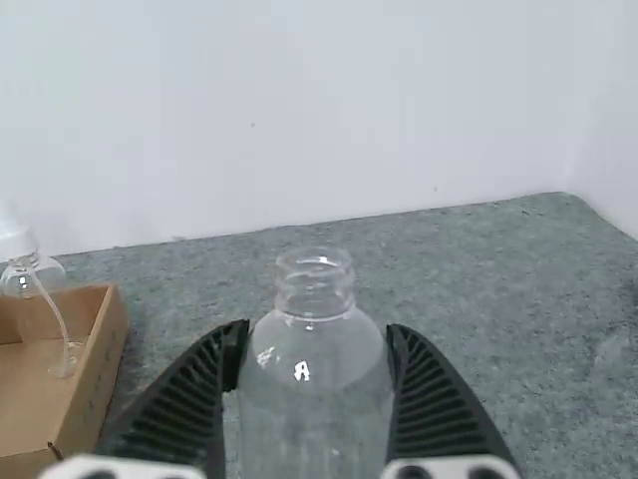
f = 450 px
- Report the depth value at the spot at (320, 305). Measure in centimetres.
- 11.4 cm
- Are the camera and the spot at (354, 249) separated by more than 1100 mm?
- no
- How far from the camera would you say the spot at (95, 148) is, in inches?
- 17.8 in
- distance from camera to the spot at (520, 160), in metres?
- 0.580 m
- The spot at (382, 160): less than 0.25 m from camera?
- no
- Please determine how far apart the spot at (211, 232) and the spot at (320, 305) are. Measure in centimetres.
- 43.5 cm
